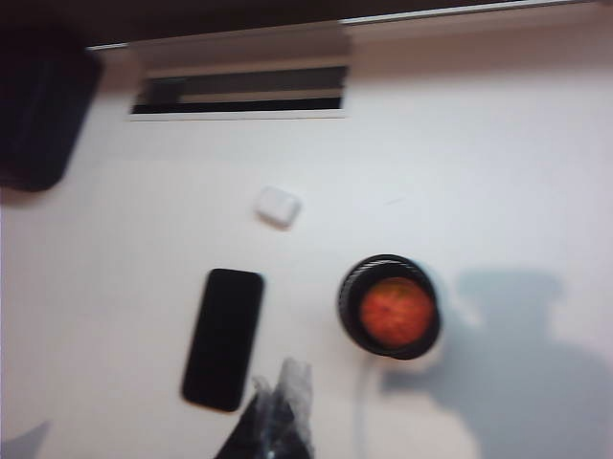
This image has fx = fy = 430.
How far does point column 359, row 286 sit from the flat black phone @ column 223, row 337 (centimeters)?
20.0cm
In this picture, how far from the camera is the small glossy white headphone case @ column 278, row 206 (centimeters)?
55.8cm
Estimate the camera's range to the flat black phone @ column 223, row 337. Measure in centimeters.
52.9cm
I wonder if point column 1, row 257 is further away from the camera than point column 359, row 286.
yep
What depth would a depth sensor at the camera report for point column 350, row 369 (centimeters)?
47.7cm
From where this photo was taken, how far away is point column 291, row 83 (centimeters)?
64.4cm
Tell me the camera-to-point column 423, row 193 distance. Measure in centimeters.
51.9cm
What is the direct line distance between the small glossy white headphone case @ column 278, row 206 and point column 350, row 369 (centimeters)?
21.8cm
